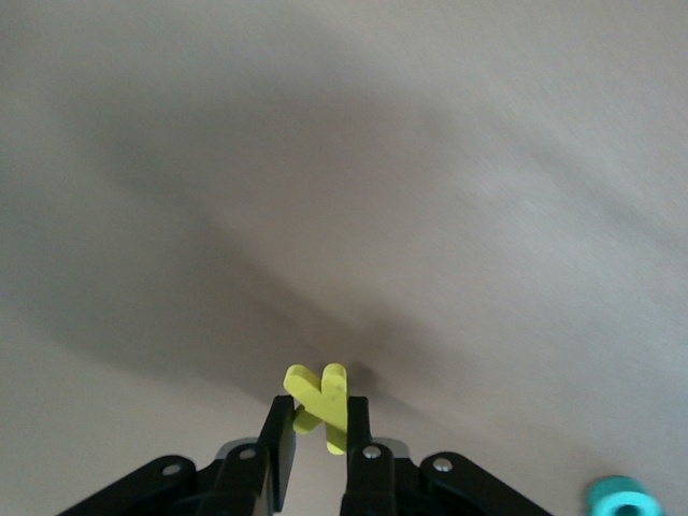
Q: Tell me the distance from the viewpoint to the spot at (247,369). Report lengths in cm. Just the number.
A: 17.2
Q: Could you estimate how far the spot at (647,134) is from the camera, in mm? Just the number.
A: 135
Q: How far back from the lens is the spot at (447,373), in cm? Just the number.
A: 16.5
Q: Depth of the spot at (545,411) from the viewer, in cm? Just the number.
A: 16.7
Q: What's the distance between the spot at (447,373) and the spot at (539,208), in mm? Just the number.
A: 72
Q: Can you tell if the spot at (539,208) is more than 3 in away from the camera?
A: yes
